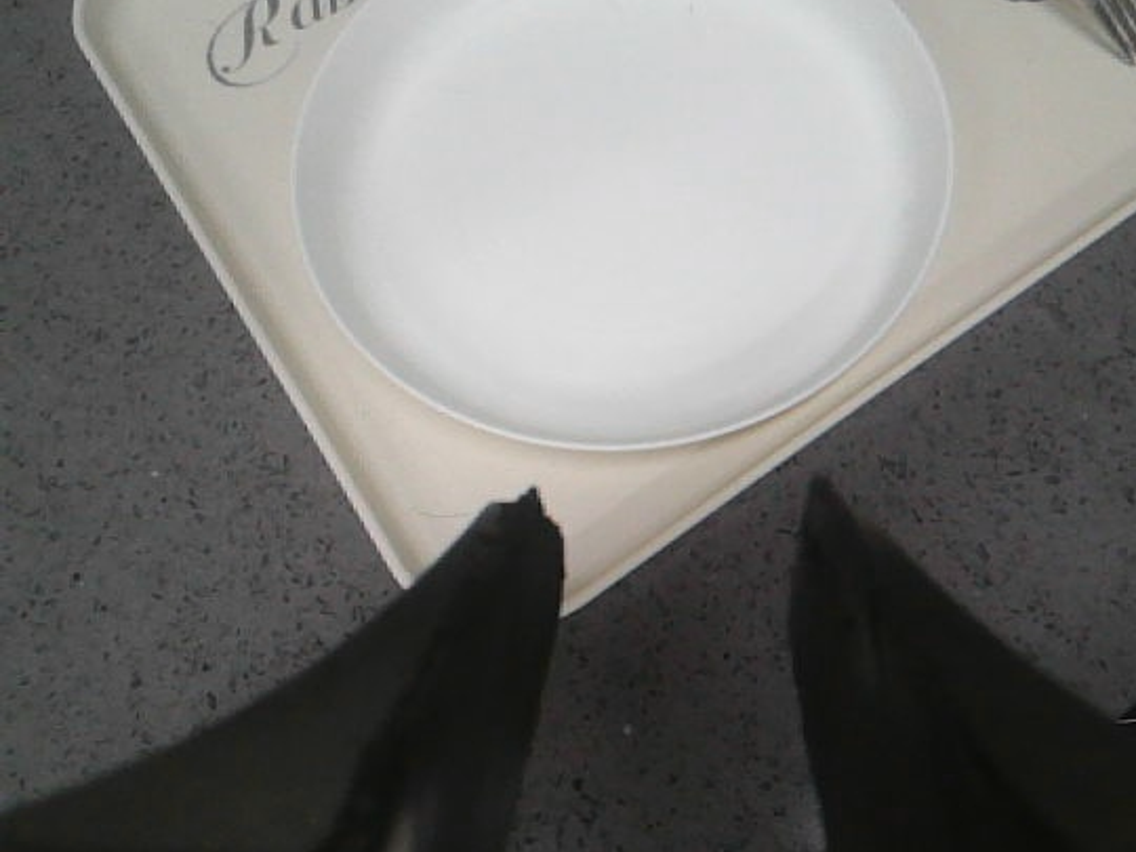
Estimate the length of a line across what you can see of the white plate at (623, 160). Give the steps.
True size ≈ 18.4 cm
Edge pixels: (295, 170), (949, 170)
Apparent size = 949 − 295 = 654 px
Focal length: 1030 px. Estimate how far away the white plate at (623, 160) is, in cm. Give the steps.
Distance from the camera = focal length × true size / apparent size = 1030 × 18.4 / 654 = 29.0 cm
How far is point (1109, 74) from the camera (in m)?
0.319
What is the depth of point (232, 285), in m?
0.289
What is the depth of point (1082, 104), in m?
0.315
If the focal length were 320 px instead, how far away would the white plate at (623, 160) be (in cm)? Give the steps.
Distance from the camera = focal length × true size / apparent size = 320 × 18.4 / 654 = 9.0 cm
